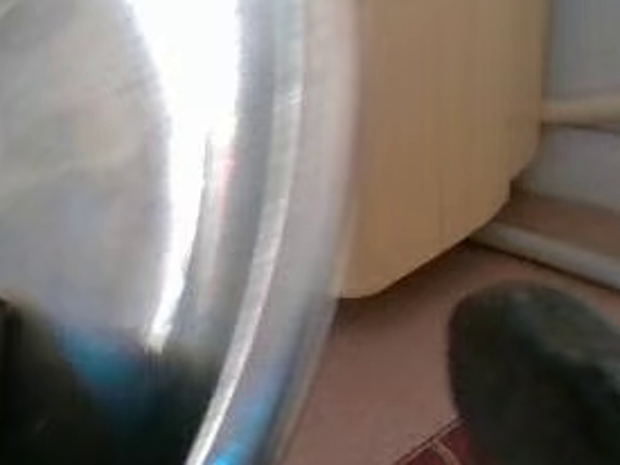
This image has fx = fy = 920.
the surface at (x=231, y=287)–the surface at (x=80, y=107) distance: 4 cm
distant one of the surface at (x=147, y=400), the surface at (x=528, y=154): the surface at (x=528, y=154)
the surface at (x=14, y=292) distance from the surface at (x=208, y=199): 3 cm
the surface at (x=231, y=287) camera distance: 9 cm
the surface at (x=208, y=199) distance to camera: 10 cm
